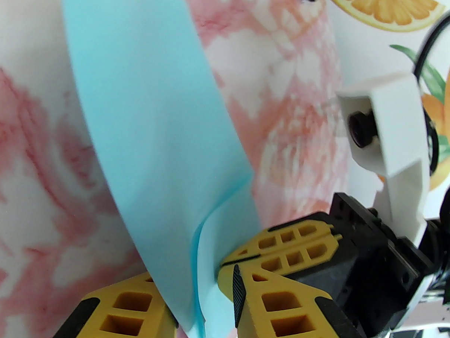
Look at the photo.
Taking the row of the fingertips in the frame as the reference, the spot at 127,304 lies below it.
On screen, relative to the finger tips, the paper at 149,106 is higher.
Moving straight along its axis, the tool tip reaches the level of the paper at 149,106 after 1.0 inches.
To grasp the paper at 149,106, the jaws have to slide left.
